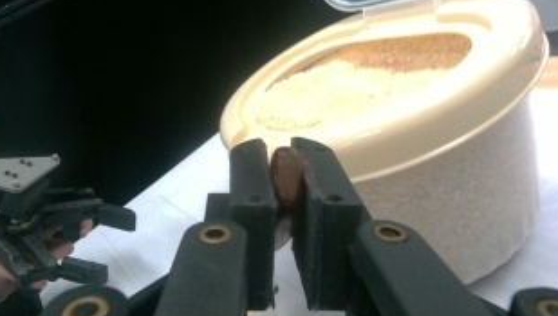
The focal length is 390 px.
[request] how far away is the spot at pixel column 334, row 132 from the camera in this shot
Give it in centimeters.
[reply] 19.3
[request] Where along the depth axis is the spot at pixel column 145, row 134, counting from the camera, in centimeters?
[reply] 125.9
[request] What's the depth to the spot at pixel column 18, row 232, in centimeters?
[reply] 34.7
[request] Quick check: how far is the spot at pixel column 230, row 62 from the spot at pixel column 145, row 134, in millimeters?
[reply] 408
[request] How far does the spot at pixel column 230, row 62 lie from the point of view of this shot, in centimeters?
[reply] 141.4
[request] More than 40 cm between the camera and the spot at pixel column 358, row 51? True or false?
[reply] false
